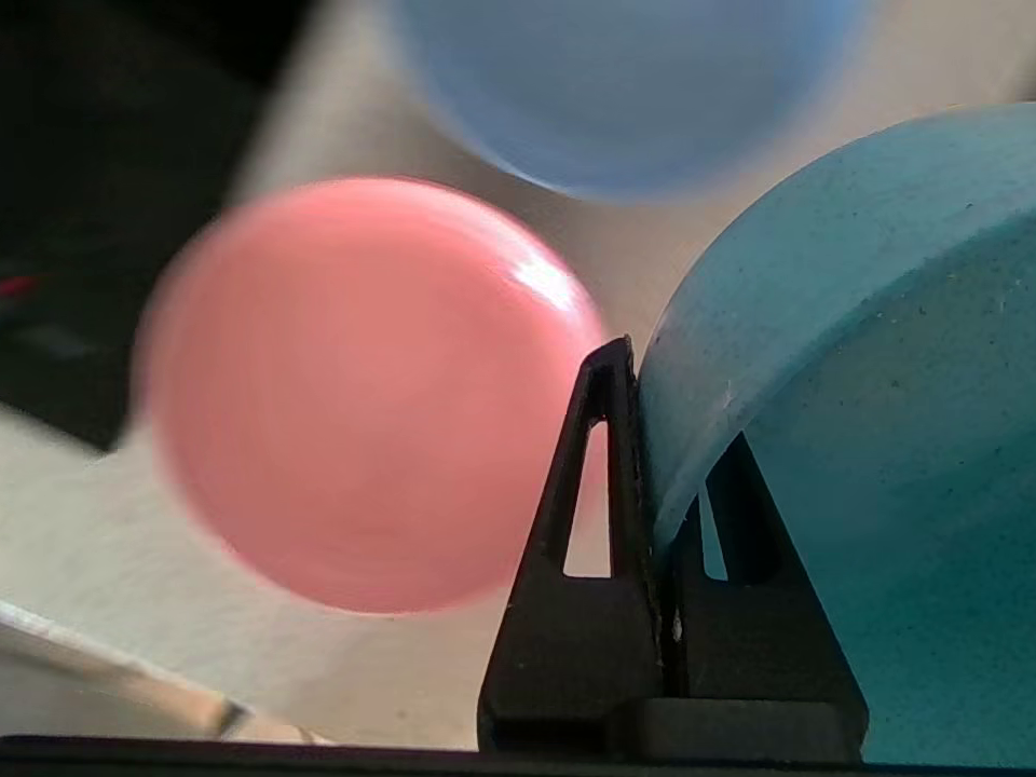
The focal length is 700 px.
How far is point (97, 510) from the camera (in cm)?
34.3
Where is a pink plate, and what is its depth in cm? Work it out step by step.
Position in the image: (372, 325)
Opposite edges: (277, 583), (428, 183)
Size in pixels = sqrt((428 - 277)^2 + (583 - 183)^2) = 428 px
Real size: about 19.7 cm
Depth = focal length * real size / size in pixels = 700 * 19.7 / 428 = 32.2 cm
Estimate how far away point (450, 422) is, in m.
0.33
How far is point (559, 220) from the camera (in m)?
0.33
